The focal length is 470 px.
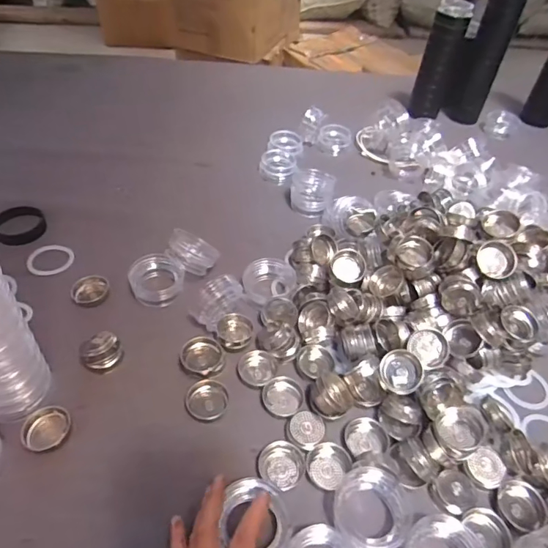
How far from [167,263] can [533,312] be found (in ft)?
1.505

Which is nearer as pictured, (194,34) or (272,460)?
(272,460)

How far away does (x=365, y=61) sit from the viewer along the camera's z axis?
84.28 inches

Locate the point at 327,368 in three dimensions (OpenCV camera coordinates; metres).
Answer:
(0.062, 0.109, 0.546)

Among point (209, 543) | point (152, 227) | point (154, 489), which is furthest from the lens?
point (152, 227)

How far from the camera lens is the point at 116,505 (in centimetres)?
43.2

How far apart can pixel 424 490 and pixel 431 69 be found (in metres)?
0.834

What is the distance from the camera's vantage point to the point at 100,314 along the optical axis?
0.590 meters

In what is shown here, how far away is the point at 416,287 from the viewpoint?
1.917 ft

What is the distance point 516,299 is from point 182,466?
16.45 inches

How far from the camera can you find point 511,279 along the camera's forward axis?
0.544 meters

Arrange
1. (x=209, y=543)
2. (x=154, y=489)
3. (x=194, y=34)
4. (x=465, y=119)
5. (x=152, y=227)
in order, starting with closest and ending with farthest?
(x=209, y=543) → (x=154, y=489) → (x=152, y=227) → (x=465, y=119) → (x=194, y=34)

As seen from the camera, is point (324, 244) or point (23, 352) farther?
point (324, 244)

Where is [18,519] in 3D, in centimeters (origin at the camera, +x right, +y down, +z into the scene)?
(-22.8, 21.9, 42.6)

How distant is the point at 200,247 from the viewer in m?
0.635

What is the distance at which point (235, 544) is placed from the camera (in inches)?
14.62

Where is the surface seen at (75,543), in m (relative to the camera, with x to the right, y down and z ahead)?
(-0.170, 0.232, 0.408)

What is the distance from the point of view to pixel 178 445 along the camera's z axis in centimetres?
48.0

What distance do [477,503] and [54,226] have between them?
0.649 m

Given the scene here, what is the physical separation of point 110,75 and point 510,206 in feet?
3.033

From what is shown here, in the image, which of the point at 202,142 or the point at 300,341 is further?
the point at 202,142

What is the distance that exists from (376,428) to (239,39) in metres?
1.853

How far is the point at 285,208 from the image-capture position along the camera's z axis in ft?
2.511
